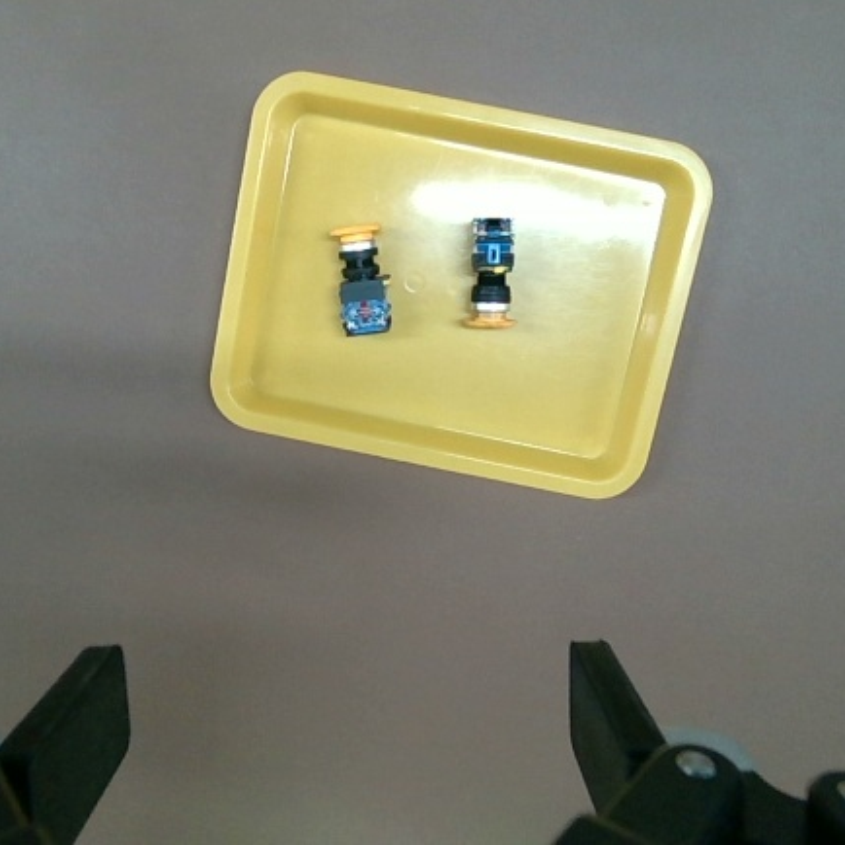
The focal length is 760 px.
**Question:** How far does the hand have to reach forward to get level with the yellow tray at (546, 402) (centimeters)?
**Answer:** 42.1 cm

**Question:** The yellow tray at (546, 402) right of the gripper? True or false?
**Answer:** True

